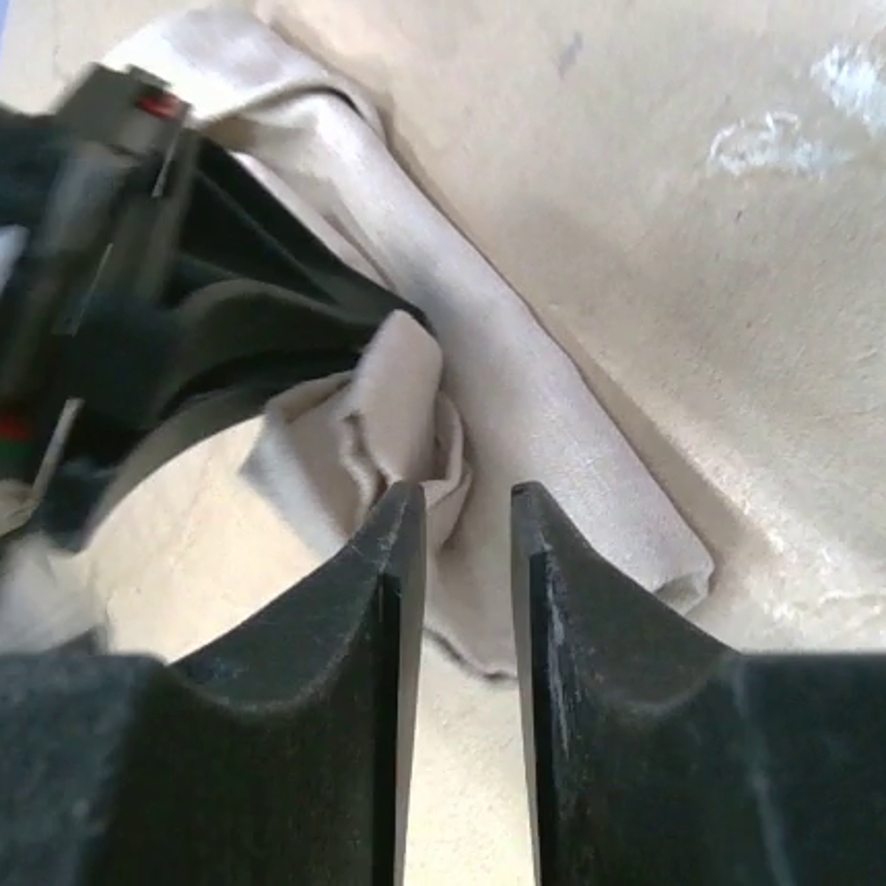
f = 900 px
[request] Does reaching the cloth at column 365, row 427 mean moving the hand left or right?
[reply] Left.
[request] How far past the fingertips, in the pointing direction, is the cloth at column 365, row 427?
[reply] ~1.3 inches.
